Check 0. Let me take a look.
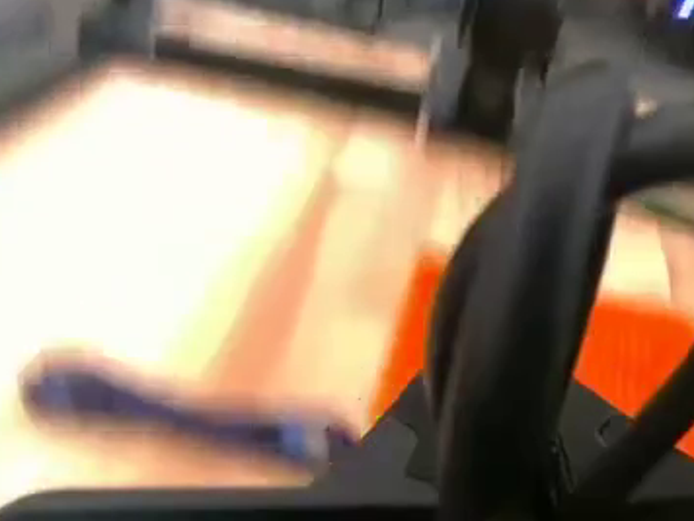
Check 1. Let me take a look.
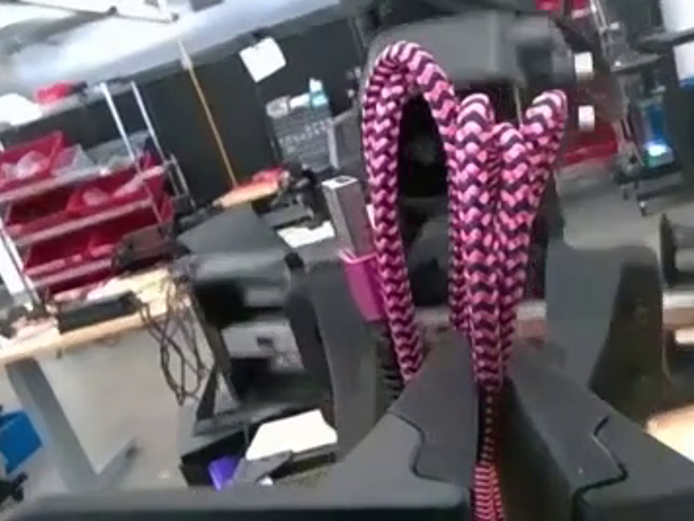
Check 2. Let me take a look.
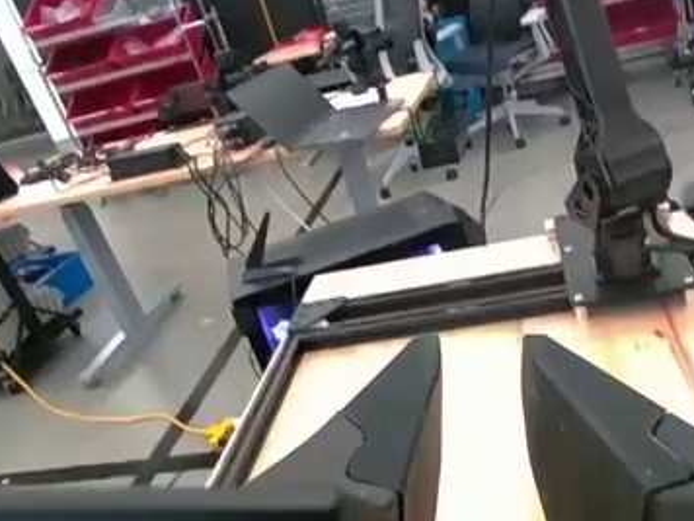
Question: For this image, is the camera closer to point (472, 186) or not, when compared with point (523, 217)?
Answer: no

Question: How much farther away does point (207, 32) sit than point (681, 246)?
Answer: 413.5 cm

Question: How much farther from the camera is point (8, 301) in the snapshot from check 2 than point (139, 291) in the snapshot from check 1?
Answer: 72.8 cm

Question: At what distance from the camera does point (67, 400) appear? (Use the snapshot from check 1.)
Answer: 399.4 cm

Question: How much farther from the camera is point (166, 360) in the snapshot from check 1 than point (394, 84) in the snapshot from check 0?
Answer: 138.1 cm

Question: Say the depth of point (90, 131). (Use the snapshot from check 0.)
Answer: 53.5 cm

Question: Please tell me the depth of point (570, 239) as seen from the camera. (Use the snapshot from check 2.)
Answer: 71.9 cm

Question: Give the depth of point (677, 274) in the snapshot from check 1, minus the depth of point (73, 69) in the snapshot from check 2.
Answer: -466.0 cm

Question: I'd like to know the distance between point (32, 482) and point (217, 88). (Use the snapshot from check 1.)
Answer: 294.3 cm

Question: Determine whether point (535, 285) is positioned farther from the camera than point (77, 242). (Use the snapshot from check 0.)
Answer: no

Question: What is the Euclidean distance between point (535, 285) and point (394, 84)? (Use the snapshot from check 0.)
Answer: 62.5 cm

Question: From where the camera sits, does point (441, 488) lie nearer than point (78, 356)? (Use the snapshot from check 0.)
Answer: yes

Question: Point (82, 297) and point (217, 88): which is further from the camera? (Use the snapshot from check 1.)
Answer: point (217, 88)

